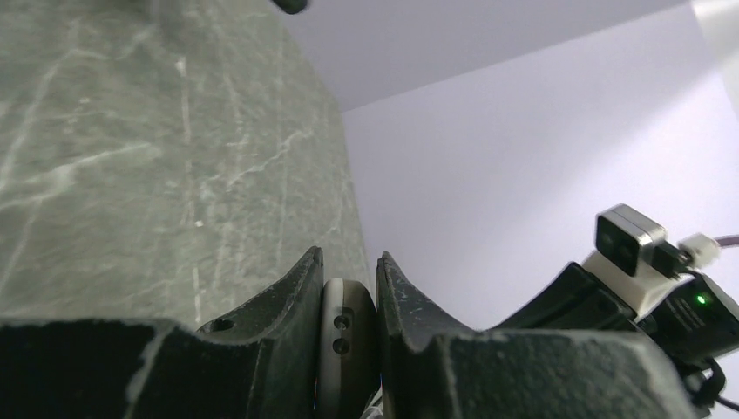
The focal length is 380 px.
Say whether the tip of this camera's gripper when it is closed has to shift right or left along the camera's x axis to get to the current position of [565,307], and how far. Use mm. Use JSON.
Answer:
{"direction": "right", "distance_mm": 159}

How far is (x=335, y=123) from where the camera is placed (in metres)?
0.935

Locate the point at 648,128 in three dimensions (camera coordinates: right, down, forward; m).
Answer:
(0.627, -0.186, 0.832)

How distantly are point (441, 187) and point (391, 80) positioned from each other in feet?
0.982

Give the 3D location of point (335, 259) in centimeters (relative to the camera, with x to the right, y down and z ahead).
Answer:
(-5.9, 8.6, 67.8)

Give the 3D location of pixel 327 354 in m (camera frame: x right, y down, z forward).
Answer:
(-0.012, 0.042, 0.111)

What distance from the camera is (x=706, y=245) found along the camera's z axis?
0.256 metres

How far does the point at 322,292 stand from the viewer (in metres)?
0.127

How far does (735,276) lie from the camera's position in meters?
0.739

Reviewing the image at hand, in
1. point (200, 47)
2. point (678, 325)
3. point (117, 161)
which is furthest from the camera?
point (200, 47)

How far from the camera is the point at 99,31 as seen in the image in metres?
0.283

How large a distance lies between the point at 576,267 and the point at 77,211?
360 mm

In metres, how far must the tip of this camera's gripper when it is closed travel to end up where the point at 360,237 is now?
0.735

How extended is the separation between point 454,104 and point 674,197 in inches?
20.75

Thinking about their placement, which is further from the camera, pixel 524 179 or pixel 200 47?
pixel 524 179

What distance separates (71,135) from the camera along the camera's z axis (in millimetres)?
239

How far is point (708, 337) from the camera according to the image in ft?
0.926

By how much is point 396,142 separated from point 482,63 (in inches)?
11.64

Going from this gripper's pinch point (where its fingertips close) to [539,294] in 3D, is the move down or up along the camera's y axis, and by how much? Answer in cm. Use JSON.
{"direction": "down", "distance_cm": 5.0}

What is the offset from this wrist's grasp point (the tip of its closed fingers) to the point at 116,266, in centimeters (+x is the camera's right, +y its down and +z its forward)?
(-16.2, 1.9, 9.8)

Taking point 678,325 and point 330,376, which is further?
point 678,325

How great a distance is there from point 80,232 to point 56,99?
8.7 cm

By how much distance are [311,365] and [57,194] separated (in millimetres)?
212

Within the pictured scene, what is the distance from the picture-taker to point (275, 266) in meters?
0.458

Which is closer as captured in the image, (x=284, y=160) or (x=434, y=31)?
(x=284, y=160)

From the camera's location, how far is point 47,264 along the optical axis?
0.678 ft

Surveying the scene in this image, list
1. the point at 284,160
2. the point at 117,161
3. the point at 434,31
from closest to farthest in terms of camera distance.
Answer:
the point at 117,161, the point at 284,160, the point at 434,31
